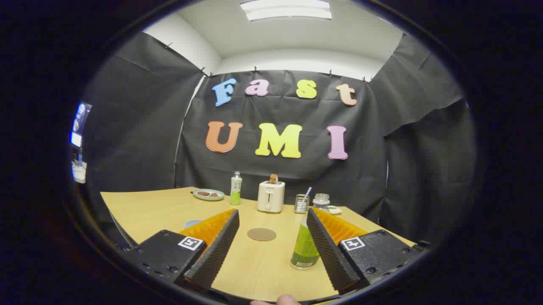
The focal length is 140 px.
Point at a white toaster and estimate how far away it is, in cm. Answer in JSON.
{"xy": [270, 191], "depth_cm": 64.9}
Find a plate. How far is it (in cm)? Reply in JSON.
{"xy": [204, 196], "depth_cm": 67.5}
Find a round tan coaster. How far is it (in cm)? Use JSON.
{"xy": [261, 234], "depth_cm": 38.2}
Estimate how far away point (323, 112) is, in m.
1.03
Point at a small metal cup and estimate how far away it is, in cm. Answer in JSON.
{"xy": [302, 201], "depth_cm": 68.2}
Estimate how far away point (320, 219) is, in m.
0.11
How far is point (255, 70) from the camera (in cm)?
122.4
